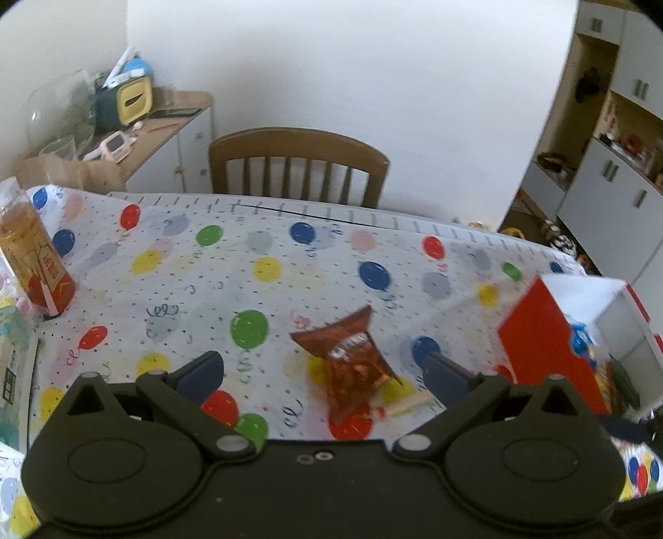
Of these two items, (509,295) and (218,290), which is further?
(509,295)

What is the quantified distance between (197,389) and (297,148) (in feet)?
2.26

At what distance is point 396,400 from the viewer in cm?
28.2

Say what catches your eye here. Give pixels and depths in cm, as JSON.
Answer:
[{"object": "red-brown chip bag", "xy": [352, 369], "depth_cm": 25.9}]

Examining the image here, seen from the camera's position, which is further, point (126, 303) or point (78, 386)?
point (126, 303)

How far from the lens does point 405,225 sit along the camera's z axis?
0.49 metres

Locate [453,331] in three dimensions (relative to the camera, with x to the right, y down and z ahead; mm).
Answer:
(156, 59, 353)

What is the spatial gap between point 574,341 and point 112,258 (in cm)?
64.8

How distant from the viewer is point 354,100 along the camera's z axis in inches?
35.26

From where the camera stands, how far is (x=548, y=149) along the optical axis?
212.8 centimetres

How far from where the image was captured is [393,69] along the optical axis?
2.649 feet

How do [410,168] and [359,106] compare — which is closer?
[359,106]

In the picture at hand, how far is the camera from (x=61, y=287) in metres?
0.28

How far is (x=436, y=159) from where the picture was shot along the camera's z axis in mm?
1046

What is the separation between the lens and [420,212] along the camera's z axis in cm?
121.8

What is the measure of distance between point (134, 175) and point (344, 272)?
1.522 feet

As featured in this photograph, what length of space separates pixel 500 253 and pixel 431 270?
0.552 feet

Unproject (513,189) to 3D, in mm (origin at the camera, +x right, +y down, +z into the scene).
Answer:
(806, -402, 1113)
